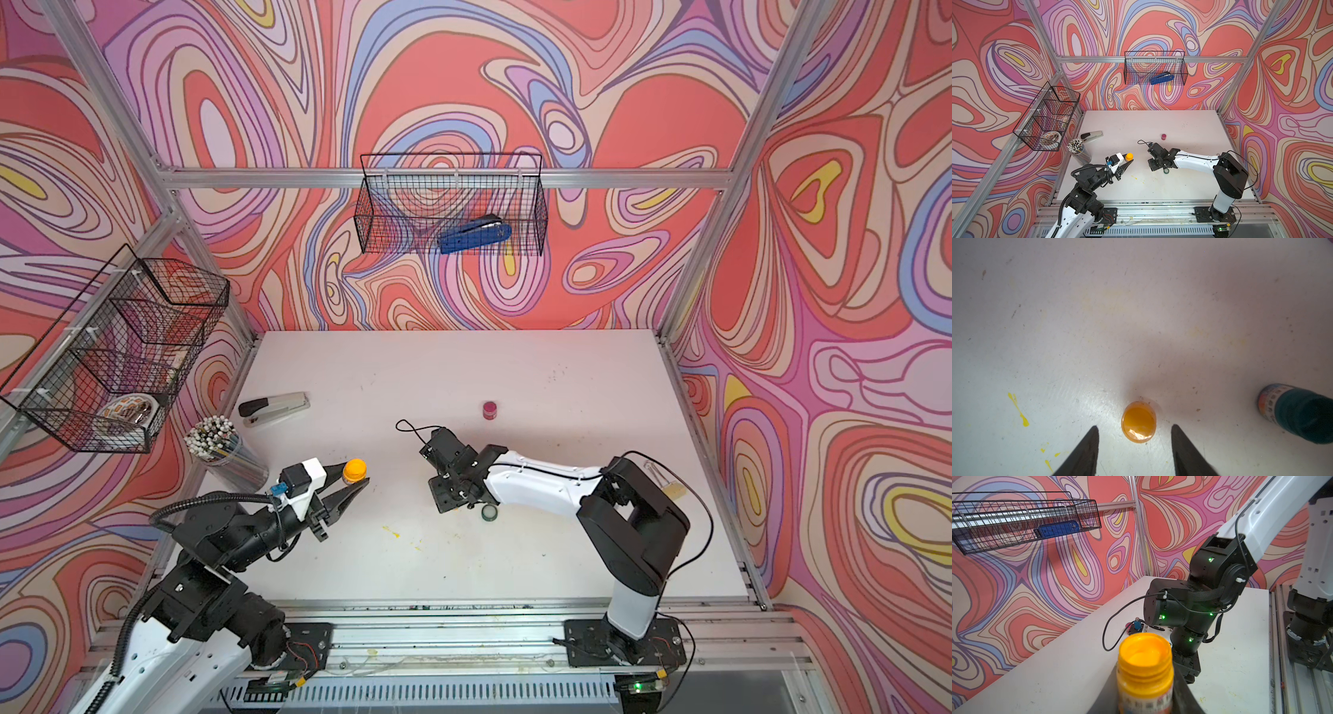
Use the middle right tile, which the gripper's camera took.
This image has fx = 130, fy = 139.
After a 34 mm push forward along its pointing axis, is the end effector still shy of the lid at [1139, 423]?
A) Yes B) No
B) No
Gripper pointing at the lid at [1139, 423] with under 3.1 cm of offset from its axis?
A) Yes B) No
A) Yes
